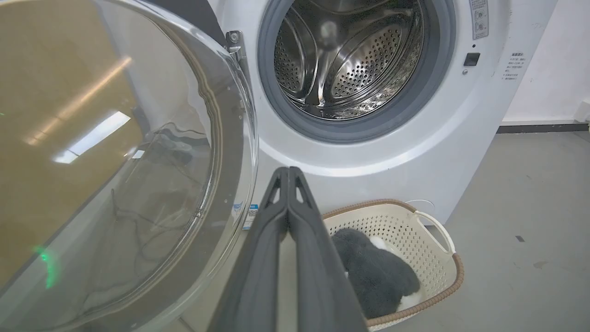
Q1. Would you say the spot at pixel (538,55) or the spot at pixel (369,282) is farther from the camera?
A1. the spot at pixel (538,55)

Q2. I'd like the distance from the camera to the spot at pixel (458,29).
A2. 35.7 cm

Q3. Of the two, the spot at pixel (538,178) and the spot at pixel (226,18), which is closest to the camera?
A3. the spot at pixel (226,18)

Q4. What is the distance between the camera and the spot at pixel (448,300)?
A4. 51.0 cm

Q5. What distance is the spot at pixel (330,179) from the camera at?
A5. 53.8 cm

